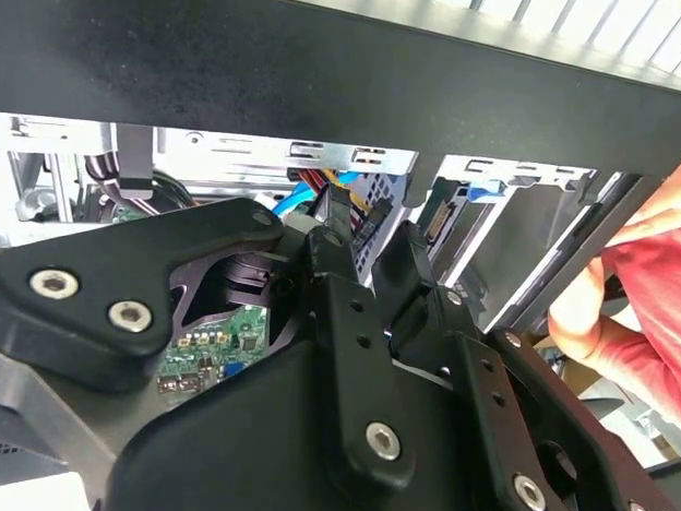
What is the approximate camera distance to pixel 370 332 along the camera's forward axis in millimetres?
91

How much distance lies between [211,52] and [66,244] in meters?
0.056

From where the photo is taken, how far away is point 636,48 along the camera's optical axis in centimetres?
36.4

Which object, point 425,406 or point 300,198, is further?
point 300,198

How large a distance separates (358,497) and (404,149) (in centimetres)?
10.5

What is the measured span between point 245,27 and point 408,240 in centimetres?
8.4

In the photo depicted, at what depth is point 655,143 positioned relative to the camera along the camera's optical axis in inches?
6.98

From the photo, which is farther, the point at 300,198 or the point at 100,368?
the point at 300,198

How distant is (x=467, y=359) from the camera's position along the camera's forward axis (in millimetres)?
100

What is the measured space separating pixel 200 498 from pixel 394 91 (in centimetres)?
10.9

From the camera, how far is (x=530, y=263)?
0.243m

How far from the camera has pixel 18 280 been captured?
0.222 feet

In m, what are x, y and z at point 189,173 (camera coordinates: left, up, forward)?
(0.112, 0.061, 0.317)

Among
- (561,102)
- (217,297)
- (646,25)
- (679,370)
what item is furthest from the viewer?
(679,370)

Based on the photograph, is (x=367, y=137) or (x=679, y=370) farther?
(x=679, y=370)

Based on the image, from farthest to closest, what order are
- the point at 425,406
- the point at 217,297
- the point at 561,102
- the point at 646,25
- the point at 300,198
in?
the point at 646,25
the point at 300,198
the point at 561,102
the point at 217,297
the point at 425,406

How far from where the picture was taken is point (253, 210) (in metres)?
0.120

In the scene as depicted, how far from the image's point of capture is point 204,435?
0.211 feet

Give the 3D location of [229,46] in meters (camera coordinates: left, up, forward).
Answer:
(0.027, 0.050, 0.102)

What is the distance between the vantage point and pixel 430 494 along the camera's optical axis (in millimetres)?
72

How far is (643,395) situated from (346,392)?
824 mm

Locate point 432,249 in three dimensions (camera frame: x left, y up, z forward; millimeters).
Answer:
(-46, 3, 217)

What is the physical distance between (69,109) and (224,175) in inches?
9.10
